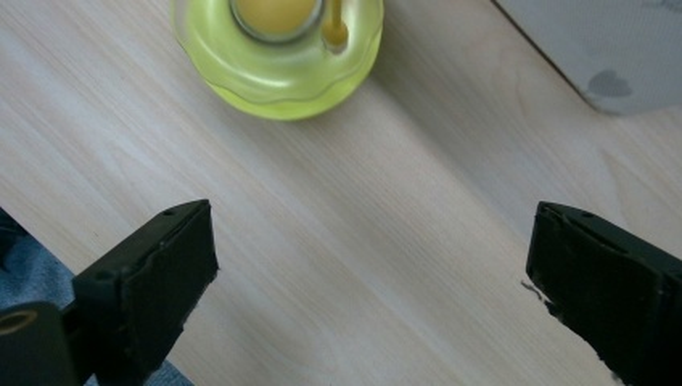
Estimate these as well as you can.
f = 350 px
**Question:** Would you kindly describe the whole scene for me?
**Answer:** The camera looks down at a light wood-grain surface, with a black gripper finger on each side and nothing held between them. A glossy yellow-green round object with a wavy rim is partly cut off at the top, and the corner of a flat grey item shows at the upper right. Some blue denim-like fabric is visible at the lower left.

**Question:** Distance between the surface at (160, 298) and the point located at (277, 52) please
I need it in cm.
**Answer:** 10.6 cm

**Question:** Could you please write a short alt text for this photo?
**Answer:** Two black gripper fingers over a pale wood-grain surface, with a shiny yellow-green round object near the top edge.

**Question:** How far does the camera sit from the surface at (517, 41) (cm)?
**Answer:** 19.6 cm

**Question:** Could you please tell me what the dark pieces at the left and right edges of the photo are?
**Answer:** They appear to be the fingers of the gripper that the camera is mounted on.

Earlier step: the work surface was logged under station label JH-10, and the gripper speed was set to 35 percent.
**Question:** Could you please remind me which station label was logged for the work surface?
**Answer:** JH-10

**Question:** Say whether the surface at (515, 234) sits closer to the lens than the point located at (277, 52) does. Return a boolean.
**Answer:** False

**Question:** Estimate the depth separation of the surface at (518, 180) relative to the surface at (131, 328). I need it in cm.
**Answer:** 13.8 cm

